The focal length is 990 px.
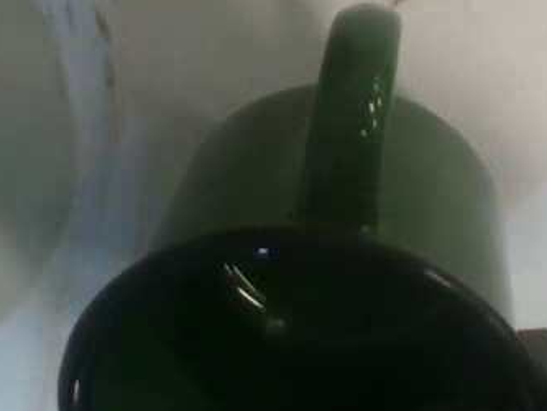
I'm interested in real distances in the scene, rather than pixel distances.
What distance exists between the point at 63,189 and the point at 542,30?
0.128 meters

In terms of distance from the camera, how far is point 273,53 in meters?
0.249

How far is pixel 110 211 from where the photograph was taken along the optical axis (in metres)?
0.263

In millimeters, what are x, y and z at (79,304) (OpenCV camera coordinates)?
(-52, 27, 271)

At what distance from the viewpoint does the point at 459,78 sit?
24.8 cm

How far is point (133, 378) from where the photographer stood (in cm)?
19.1

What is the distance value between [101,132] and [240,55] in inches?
1.61

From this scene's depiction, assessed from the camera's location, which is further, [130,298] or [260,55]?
[260,55]

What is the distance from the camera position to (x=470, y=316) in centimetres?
14.7

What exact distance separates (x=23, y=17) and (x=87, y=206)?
0.163ft

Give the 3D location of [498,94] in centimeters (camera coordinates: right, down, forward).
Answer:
(5.7, -2.8, 24.9)

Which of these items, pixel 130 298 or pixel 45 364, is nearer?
pixel 130 298

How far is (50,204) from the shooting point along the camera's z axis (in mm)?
263

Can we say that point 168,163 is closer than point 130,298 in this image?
No

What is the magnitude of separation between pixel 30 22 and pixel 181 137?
0.149ft

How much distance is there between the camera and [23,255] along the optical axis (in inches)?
10.53

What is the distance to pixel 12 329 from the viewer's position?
27.4 centimetres

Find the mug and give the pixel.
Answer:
(439, 198)
